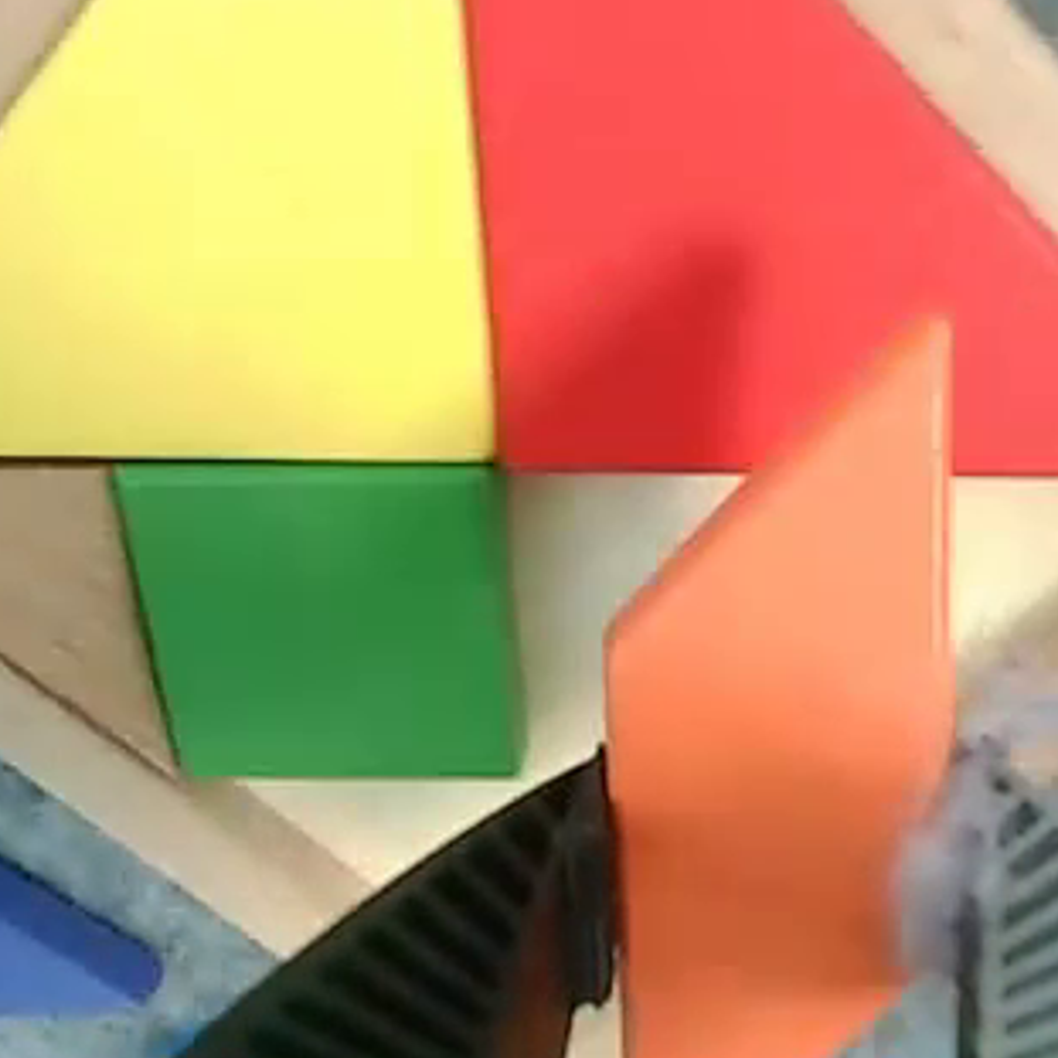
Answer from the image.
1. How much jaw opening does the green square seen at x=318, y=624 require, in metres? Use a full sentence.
From the image, the width of the green square seen at x=318, y=624 is estimated at 0.036 metres.
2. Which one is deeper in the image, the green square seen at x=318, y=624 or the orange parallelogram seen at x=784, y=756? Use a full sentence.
Measured from the camera, the farther of the orange parallelogram seen at x=784, y=756 and the green square seen at x=318, y=624 is the green square.
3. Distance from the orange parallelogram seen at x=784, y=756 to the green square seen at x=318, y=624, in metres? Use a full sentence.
The 3D distance between the green square seen at x=318, y=624 and the orange parallelogram seen at x=784, y=756 comes to 0.056 metres.
